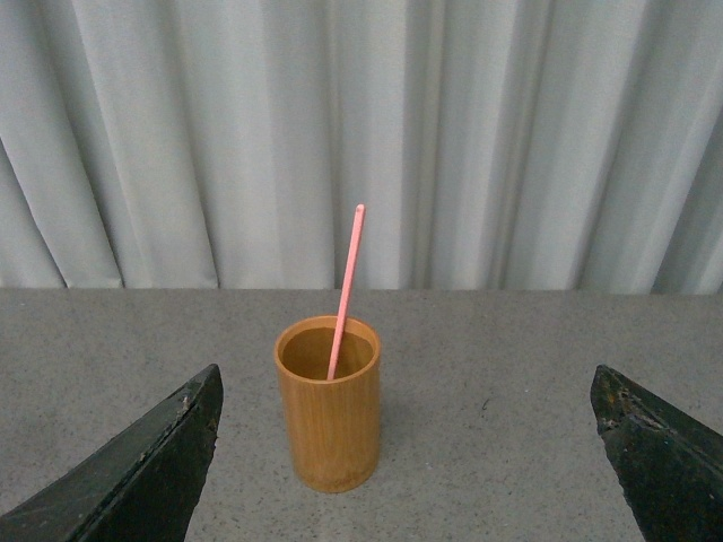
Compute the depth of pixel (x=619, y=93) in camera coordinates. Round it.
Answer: approximately 53 centimeters
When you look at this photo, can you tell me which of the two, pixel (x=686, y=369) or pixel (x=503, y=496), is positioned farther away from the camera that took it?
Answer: pixel (x=686, y=369)
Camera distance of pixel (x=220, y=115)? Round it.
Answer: approximately 56 centimeters
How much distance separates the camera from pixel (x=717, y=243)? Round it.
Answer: approximately 63 centimeters
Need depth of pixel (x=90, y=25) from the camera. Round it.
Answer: approximately 47 centimeters
